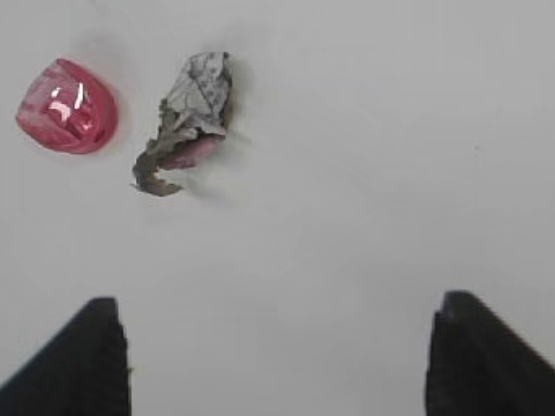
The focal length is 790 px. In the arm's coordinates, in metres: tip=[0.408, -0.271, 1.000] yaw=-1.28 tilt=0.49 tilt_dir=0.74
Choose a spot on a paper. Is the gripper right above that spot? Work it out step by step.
Paper: at (192, 112)
Spot straight below the gripper: (381, 215)
Error right in the image ≈ -0.080 m
Error up in the image ≈ 0.045 m
Image right, in the arm's axes = (cos(yaw), sin(yaw)) = (cos(-1.28), sin(-1.28)) = (0.287, -0.958)
Image up, in the arm's axes = (-sin(yaw), cos(yaw)) = (0.958, 0.287)
Move = error right × image right + error up × image up = -0.080 × (0.287, -0.958) + 0.045 × (0.958, 0.287) = (0.020, 0.090) m
New position = tip + move = (0.408, -0.271) + (0.020, 0.090) = (0.428, -0.181) m
Length of the move = √(0.020² + 0.090²) = 0.092 m
Lined up (within 0.02 m)? 0.092 ≥ 0.02, so no
